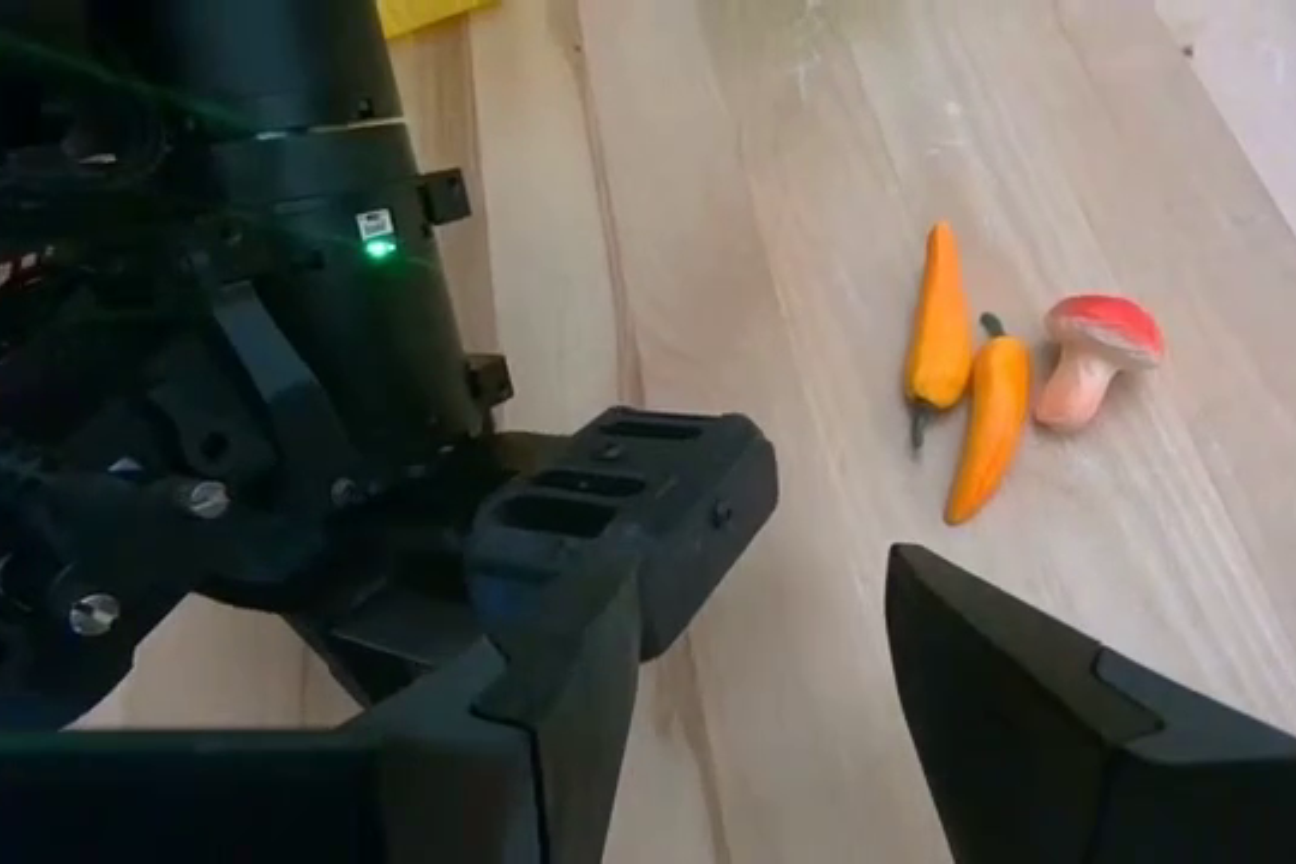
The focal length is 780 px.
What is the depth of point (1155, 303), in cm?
21.3
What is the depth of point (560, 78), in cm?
30.1
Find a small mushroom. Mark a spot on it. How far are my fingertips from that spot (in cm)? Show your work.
Where the fingertips would meet: at (774, 569), depth ≈ 10.9 cm
Small mushroom: at (1107, 334), depth ≈ 19.0 cm
Ahead = object depth − fingertip depth = 19.0 − 10.9 = 8.1 cm
Right of the fingertips ≈ 9.0 cm
Down from the fingertips ≈ -4.4 cm
Total distance = √(ahead² + right² + down²) = √(8.1² + 9.0² + (-4.4)²) = 12.9 cm
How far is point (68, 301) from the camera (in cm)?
12.6
